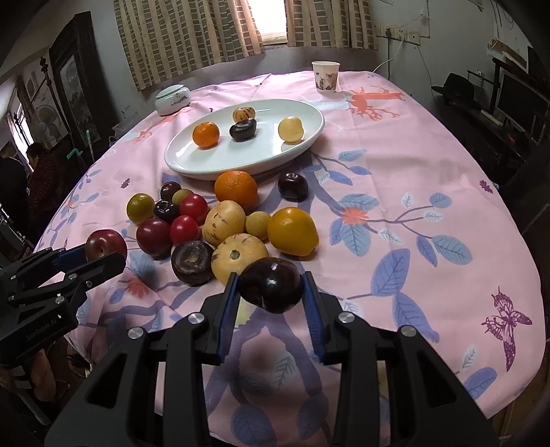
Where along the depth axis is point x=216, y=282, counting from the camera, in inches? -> 6.8 in.
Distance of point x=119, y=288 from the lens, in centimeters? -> 16.6 cm.
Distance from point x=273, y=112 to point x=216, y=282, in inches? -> 13.0 in.
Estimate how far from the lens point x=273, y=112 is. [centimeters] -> 36.5 cm.
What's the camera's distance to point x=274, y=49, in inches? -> 35.4 in.
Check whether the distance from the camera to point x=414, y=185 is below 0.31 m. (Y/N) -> Y.
